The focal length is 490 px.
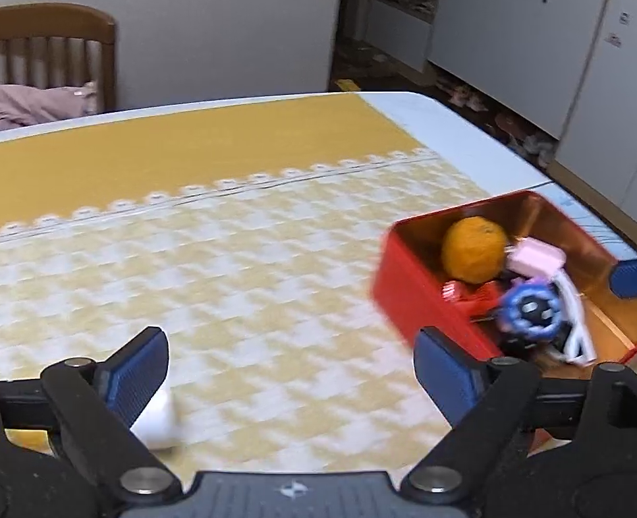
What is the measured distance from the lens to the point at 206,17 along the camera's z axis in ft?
3.816

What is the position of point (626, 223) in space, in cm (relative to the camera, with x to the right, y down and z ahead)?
(135.8, -12.9, 186.7)

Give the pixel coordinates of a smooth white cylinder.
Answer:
[159, 416]

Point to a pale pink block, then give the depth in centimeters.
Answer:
(533, 258), 40.6 centimeters

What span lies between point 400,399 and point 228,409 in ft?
0.374

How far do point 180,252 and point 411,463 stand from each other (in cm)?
24.3

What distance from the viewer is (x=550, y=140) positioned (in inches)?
84.65

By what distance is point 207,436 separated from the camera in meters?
0.283

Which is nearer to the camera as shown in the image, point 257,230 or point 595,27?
point 257,230

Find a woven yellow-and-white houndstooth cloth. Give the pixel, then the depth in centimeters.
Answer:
[138, 266], 37.8 centimeters

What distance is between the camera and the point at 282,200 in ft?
1.540

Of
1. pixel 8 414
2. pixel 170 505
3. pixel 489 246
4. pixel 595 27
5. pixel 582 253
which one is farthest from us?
pixel 595 27

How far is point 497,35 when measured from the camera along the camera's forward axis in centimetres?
218.3

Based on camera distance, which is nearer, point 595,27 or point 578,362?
point 578,362

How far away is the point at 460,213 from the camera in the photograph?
39.7 cm

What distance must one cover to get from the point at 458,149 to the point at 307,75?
0.958 m

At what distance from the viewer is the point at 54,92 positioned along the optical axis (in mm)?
834

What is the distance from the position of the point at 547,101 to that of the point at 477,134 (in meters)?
1.731

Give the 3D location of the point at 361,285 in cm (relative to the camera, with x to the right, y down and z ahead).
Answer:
(3.5, 2.2, 40.1)

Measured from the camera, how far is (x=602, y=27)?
1680 millimetres

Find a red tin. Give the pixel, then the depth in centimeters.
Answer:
(419, 289), 32.9 centimeters

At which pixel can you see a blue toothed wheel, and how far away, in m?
(531, 308), 0.331 m
